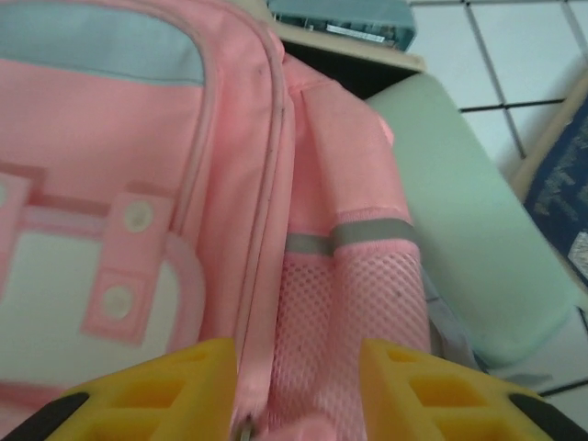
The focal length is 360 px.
the point at column 575, row 253/the point at column 200, row 401 farther from lens ... point at column 575, row 253
viewer distance to the point at column 235, row 290 (m) ... 0.15
the point at column 548, row 255 z distance from camera (m) ... 0.20
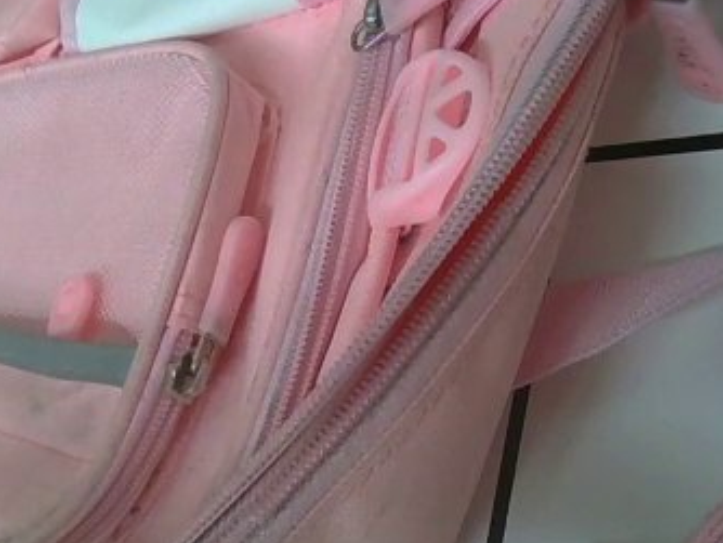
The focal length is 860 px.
the point at column 453, row 422/the point at column 654, row 219 farther from lens ... point at column 654, row 219
viewer distance to the point at column 700, row 44 (m) ... 0.17
the point at column 1, row 217 z distance from camera (m) ... 0.26
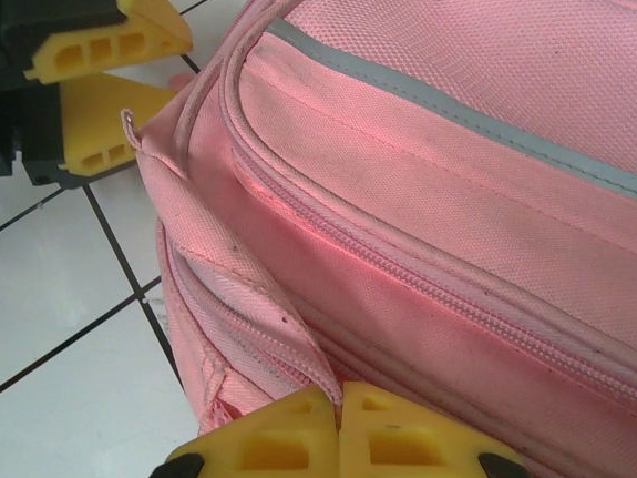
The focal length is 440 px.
the point at column 7, row 469/the point at column 370, row 153 farther from lens ... point at column 7, row 469
viewer distance to the point at column 595, row 306 (m) ... 0.11
the point at column 422, row 423 z distance from camera (m) ... 0.07
